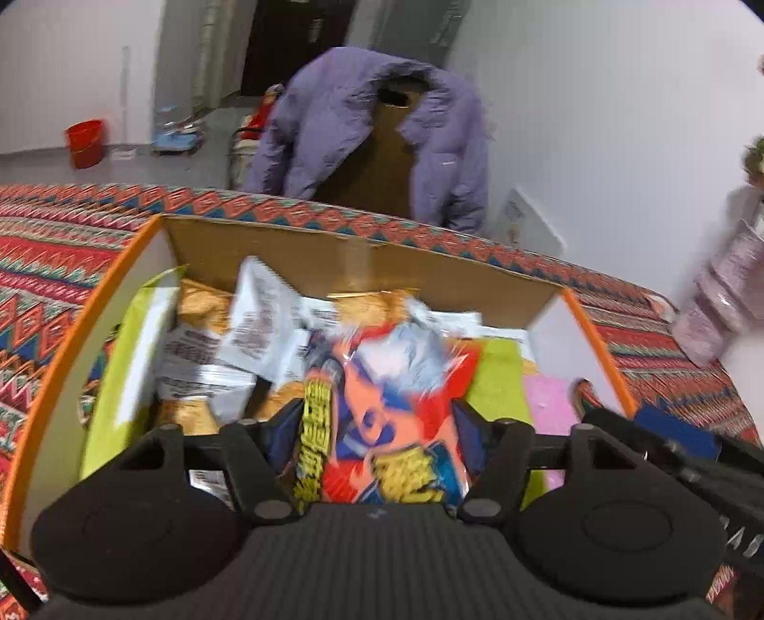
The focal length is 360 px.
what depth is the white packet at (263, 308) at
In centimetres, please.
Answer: 21.5
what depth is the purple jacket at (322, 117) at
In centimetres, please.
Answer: 82.4
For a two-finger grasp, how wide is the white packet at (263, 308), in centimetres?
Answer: 4.3
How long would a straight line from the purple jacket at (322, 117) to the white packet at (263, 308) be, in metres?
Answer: 0.805
